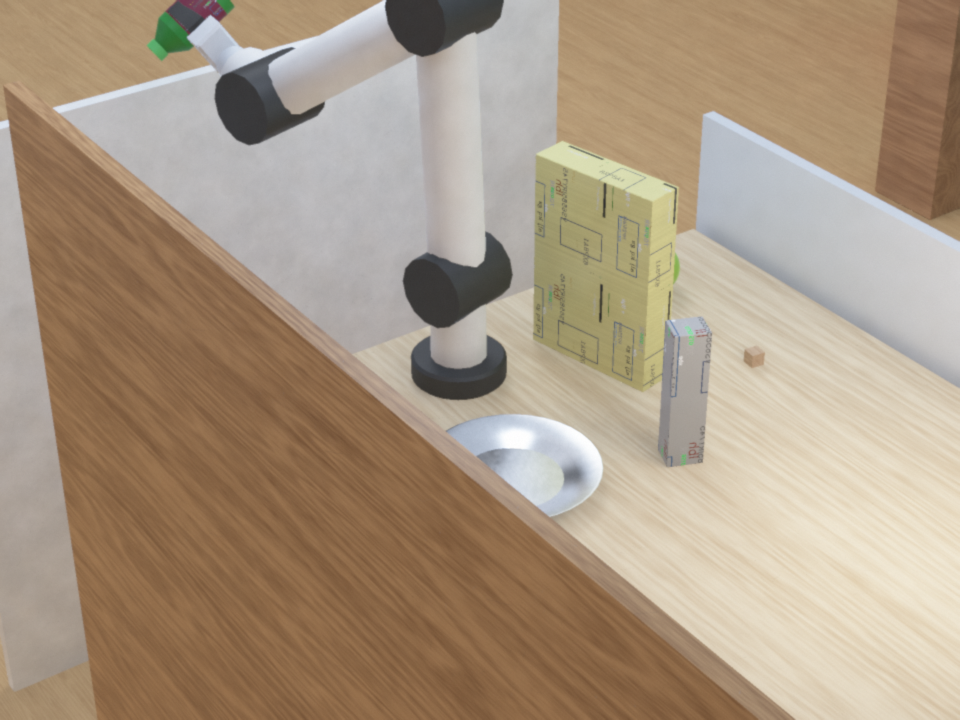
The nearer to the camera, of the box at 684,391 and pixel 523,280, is the box at 684,391.
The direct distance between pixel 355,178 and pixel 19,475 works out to 0.68 m.
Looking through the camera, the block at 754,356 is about 2.59 m away.
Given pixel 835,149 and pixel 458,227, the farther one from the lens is pixel 835,149.
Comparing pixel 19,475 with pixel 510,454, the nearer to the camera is pixel 510,454.
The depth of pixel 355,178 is 2.97 m.
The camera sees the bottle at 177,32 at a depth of 2.63 m.
